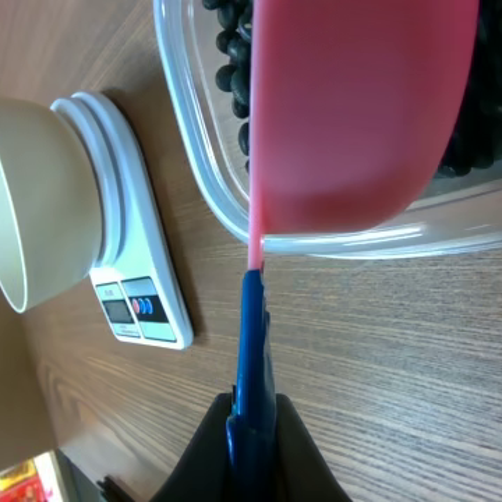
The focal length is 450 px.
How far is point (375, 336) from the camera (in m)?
0.211
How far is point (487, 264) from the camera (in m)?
0.161
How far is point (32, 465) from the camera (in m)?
2.260
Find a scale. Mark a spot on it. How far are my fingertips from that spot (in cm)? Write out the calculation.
Where the fingertips would meet: at (253, 416), depth ~ 9.5 cm
Scale: at (130, 274), depth ~ 36.5 cm
Ahead = object depth - fingertip depth = 36.5 - 9.5 = 27.0 cm
Right of the fingertips ~ -10.0 cm
Down from the fingertips ~ -1.6 cm
Straight-line distance = sqrt(ahead**2 + right**2 + down**2) = sqrt(27.0**2 + (-10.0)**2 + (-1.6)**2) = 28.8 cm
